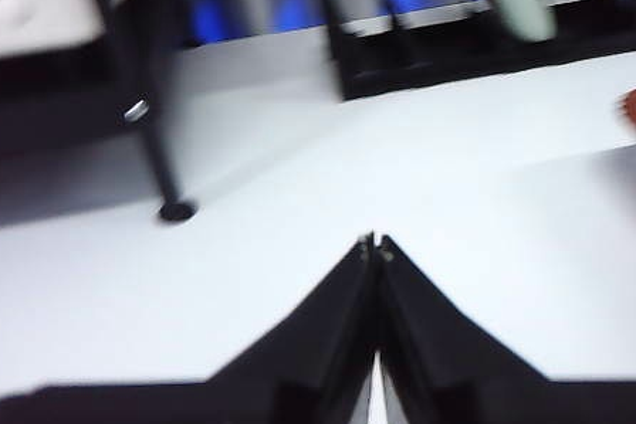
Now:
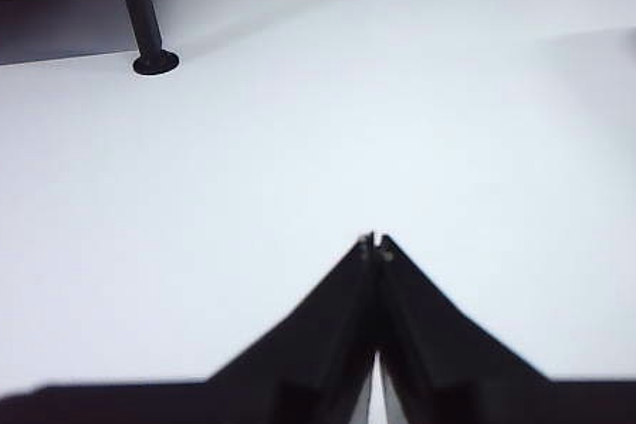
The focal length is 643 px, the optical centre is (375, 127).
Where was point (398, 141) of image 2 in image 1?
hidden
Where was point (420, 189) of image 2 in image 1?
hidden
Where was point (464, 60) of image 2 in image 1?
[448, 193]
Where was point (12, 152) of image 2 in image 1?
[55, 315]
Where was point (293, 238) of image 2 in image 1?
hidden
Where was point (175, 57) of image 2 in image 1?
[192, 205]
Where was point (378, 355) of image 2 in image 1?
on the gripper
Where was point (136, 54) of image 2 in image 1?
[158, 205]
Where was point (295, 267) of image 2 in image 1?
hidden
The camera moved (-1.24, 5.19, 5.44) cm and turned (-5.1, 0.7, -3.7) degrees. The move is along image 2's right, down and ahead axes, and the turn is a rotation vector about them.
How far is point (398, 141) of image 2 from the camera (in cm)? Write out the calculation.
In image 1: hidden, so can't triangulate
Depth by eye ≈ 33.6 cm
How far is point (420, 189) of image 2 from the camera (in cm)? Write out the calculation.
In image 1: hidden, so can't triangulate
Depth by eye ≈ 30.3 cm
